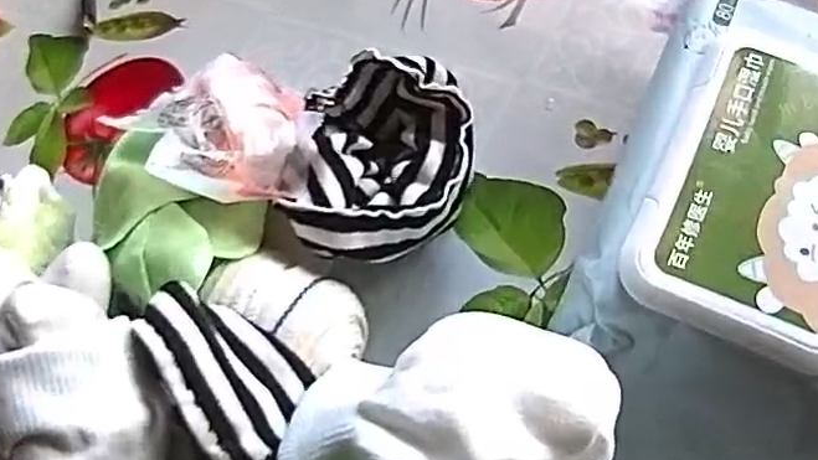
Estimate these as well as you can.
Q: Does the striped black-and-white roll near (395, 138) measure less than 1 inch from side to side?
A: no
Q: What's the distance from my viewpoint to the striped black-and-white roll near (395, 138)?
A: 9.9 inches
